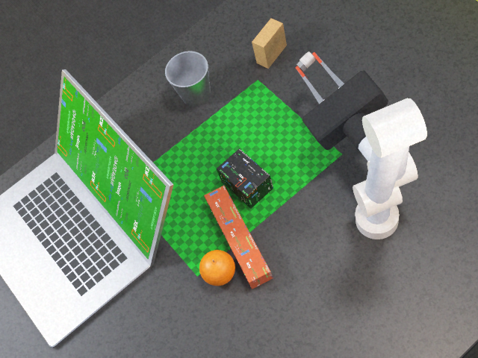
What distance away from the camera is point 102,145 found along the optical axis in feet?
4.30

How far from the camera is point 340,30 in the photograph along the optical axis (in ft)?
4.97

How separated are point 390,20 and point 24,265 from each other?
35.98 inches

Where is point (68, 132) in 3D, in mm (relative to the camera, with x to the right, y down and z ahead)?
(-341, -93, 1400)

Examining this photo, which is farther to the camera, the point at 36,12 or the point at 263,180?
the point at 36,12

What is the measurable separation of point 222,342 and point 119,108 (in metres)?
0.57

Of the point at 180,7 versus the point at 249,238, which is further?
the point at 180,7

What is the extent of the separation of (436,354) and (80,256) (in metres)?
0.68

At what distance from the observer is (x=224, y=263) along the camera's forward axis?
1.25 metres

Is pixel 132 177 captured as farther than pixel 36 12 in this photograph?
No

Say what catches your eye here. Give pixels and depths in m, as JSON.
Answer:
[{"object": "box", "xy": [269, 43], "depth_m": 1.449}]

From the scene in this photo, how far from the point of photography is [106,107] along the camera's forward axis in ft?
5.01

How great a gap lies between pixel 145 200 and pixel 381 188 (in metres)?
0.42

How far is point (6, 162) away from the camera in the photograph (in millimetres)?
2403

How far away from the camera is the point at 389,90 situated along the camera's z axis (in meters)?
1.43

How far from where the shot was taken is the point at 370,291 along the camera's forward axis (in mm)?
1240

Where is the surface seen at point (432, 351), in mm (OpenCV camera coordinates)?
(324, 290, 1175)

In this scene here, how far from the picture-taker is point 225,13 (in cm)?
159.3
